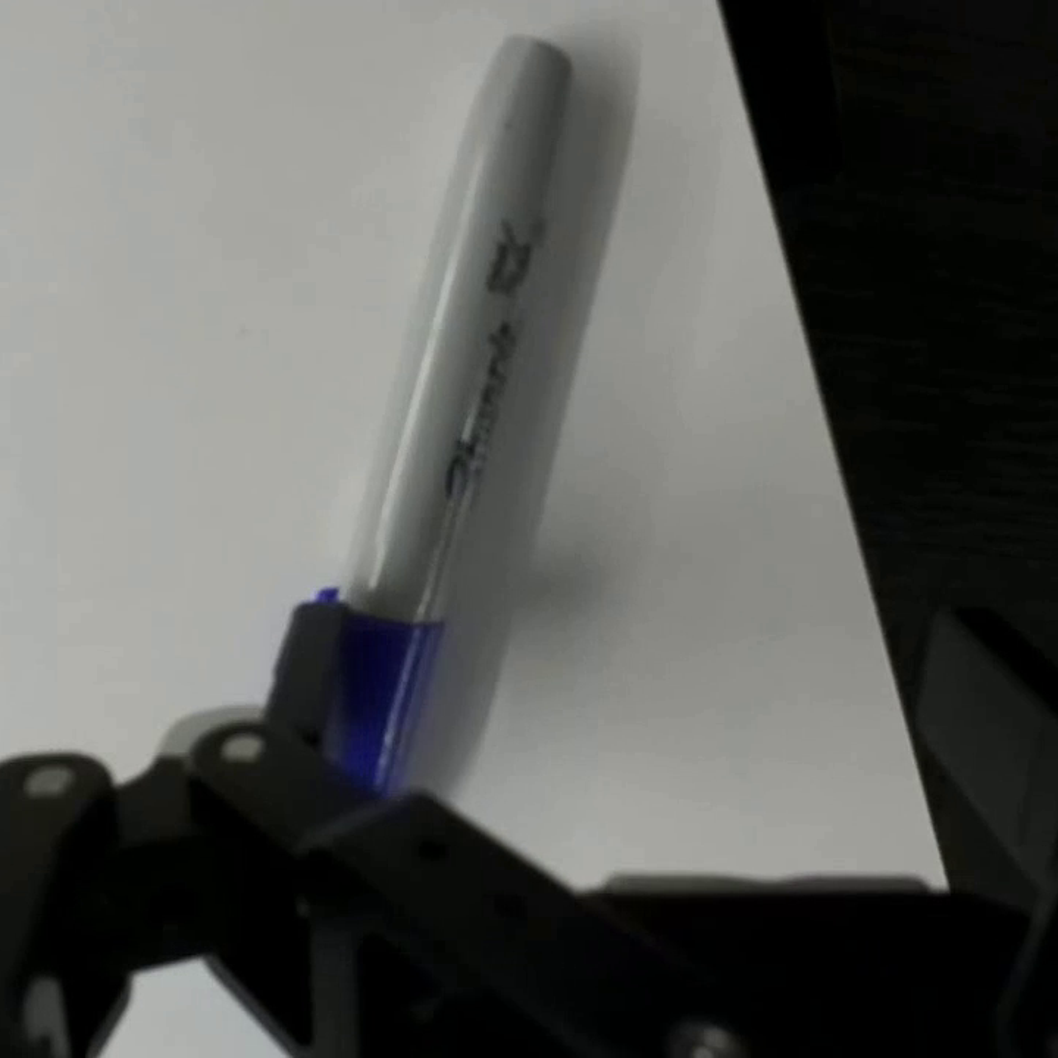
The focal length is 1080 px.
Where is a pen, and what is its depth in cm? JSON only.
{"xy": [463, 332], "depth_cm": 16.0}
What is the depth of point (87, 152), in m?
0.158
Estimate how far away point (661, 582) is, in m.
0.191
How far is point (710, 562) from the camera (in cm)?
19.2
